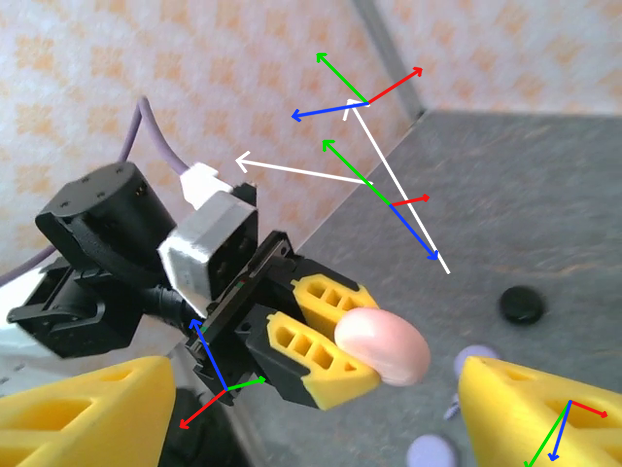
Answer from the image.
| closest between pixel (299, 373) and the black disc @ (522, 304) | Pixel (299, 373). |
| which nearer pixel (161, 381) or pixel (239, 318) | Pixel (161, 381). |
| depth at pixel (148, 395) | 8.1 cm. |
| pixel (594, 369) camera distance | 37.0 cm. |
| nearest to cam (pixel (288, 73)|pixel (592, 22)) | Pixel (592, 22). |
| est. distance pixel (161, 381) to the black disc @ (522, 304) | 44.1 cm. |
